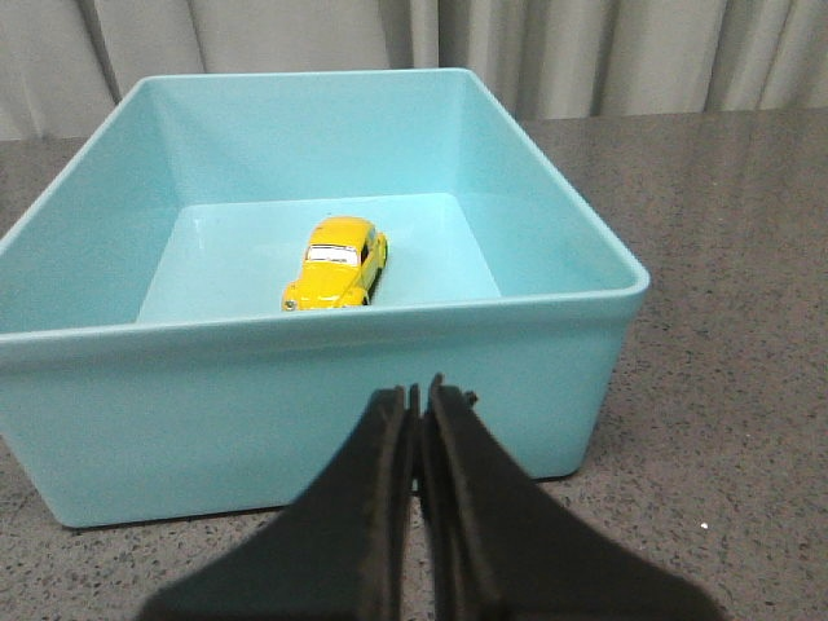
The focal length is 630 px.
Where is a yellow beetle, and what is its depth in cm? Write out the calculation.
Pixel: (346, 255)
Edge pixels: (304, 255), (373, 285)
Span in the image = √((373 - 304)² + (285 - 255)²) = 75 px
Actual span ≈ 4.6 cm
Distance = focal length · actual span / span in the image = 630 · 4.6 / 75 = 38.6 cm
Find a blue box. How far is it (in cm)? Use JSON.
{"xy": [164, 395], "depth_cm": 21.6}
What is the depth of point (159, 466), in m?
0.236
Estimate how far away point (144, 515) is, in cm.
25.3
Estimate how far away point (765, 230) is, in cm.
47.9
